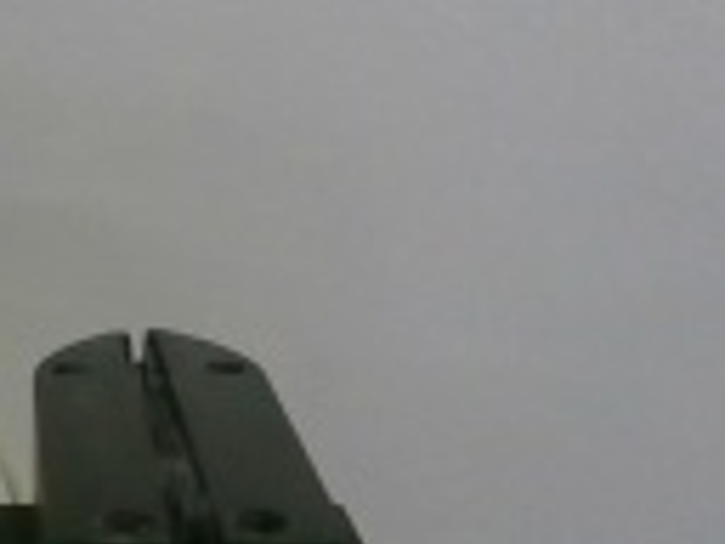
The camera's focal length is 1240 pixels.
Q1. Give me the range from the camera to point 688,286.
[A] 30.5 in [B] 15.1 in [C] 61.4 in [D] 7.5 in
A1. [D]

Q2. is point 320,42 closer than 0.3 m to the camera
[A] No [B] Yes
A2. [B]

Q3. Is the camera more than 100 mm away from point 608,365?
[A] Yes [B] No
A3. [A]

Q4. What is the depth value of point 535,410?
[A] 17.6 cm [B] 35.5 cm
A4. [A]

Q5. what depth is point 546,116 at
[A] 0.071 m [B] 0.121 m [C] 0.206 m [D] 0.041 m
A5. [C]

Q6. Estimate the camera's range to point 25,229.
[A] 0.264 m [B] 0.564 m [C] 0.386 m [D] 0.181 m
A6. [D]

